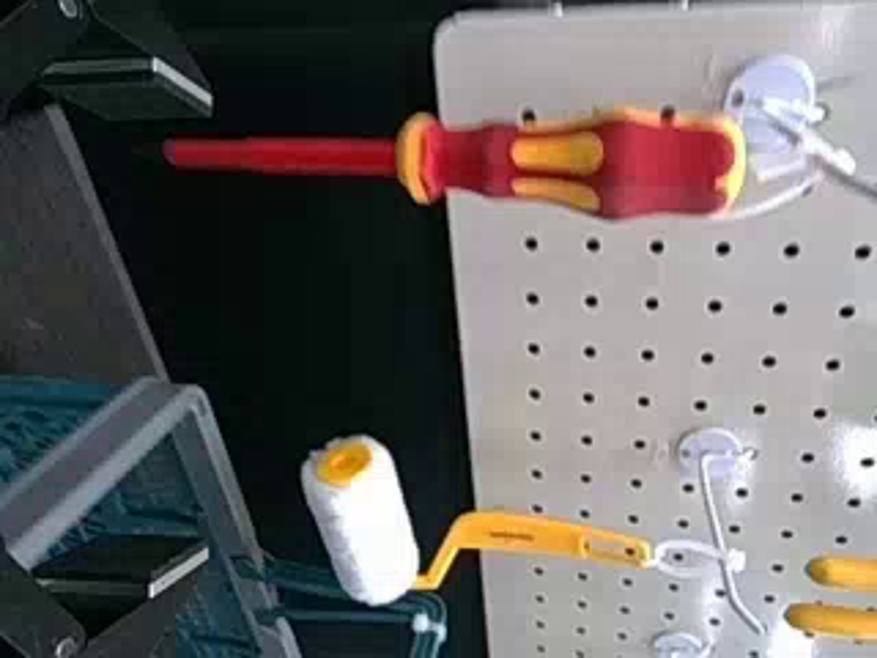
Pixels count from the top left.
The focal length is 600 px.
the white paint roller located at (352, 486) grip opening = 0.041 meters.
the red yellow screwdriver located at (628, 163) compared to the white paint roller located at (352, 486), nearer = The red yellow screwdriver.
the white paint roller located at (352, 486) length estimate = 0.084 meters.
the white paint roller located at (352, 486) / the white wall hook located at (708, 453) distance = 0.186 meters.
